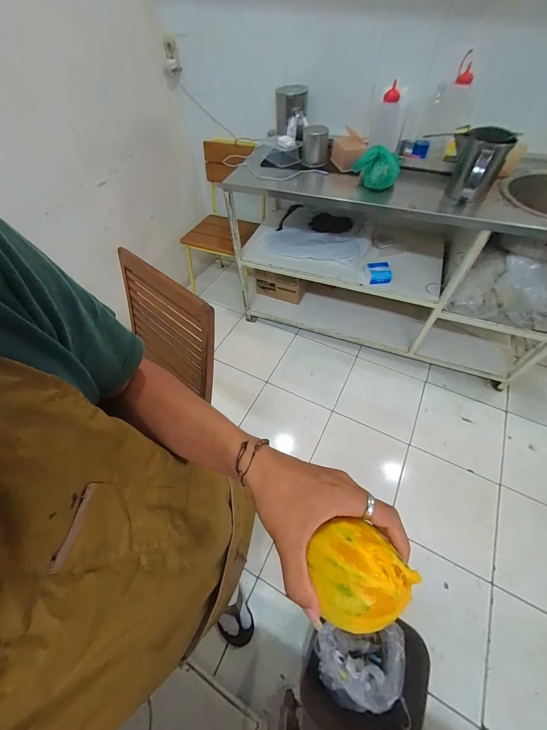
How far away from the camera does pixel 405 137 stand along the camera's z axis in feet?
4.116

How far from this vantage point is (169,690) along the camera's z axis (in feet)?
2.798

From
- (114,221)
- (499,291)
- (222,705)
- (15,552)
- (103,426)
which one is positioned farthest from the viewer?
(114,221)

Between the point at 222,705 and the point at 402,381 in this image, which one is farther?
the point at 402,381

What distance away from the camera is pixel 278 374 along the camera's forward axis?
1701mm

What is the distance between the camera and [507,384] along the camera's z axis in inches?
58.44

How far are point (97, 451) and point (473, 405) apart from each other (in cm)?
175.8

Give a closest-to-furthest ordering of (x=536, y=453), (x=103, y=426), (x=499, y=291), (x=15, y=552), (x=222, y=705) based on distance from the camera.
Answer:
(x=15, y=552) < (x=103, y=426) < (x=222, y=705) < (x=499, y=291) < (x=536, y=453)

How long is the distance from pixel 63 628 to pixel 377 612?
21.1 centimetres

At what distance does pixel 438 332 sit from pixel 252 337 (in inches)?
45.06

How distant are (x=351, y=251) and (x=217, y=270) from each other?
1263mm

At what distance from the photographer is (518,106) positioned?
1255mm

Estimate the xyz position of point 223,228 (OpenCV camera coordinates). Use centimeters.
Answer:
(-31.3, -85.1, 172.7)

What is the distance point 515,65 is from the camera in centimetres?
108.9

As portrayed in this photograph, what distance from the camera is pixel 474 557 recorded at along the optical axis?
3.650 feet

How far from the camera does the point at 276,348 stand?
1772mm

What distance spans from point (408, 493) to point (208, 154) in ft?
7.069

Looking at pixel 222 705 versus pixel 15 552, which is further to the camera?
pixel 222 705

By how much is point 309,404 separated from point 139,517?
1314 millimetres

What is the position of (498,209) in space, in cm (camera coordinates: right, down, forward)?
(82.9, -57.1, 101.9)

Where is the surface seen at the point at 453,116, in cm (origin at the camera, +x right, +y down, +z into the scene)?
(74.5, -102.4, 114.6)

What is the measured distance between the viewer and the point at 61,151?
1244mm

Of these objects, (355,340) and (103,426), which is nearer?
(103,426)
